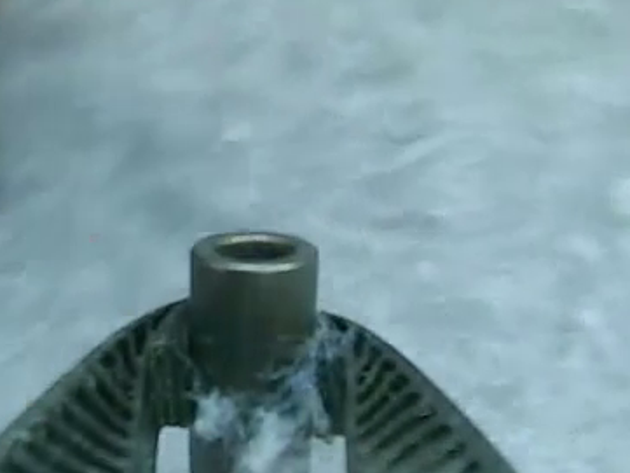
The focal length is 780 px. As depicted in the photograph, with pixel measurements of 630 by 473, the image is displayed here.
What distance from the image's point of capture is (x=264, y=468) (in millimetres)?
112

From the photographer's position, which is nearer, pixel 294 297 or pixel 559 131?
pixel 294 297

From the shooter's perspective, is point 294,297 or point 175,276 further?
point 175,276

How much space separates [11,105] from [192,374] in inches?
4.32

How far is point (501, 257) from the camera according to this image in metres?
0.188

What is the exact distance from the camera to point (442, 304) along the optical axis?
187 millimetres

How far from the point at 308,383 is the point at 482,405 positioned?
85mm

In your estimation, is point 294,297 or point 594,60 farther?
point 594,60

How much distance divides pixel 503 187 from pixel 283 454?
0.332 ft

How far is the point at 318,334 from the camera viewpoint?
0.368 ft

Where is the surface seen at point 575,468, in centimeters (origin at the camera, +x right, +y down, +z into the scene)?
(5.8, 5.2, 18.4)

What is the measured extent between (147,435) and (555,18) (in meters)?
0.147

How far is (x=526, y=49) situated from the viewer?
7.60 inches

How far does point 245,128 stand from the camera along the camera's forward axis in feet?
0.623

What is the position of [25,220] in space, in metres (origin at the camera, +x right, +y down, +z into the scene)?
(-0.069, -0.004, 0.187)

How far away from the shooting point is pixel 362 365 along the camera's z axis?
0.366 ft

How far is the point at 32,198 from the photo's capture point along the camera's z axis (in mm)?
187

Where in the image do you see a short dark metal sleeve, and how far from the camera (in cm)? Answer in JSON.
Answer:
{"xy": [255, 283], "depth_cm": 10.0}
